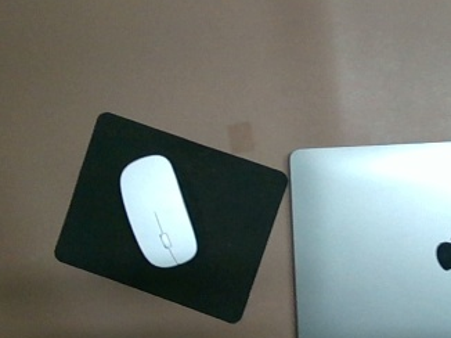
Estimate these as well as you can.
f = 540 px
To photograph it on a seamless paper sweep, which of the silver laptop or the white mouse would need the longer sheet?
the silver laptop
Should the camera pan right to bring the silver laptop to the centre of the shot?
yes
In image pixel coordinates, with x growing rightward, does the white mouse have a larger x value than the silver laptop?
no
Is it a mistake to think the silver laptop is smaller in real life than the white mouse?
yes
